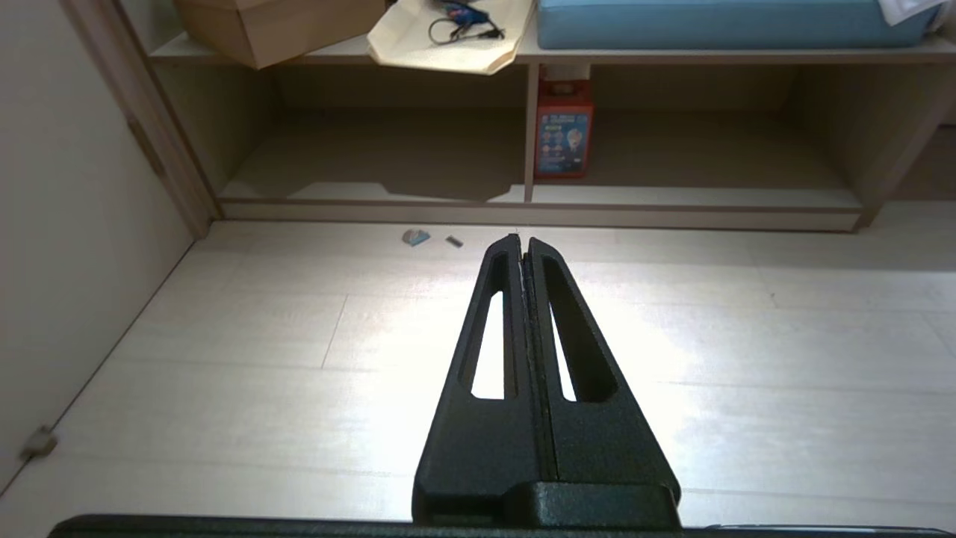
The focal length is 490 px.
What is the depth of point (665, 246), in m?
1.150
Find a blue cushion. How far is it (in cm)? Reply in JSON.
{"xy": [579, 23], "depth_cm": 90.0}
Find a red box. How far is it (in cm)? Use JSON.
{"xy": [565, 105], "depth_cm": 111.1}
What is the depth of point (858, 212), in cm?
112.3
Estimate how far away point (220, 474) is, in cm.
78.3
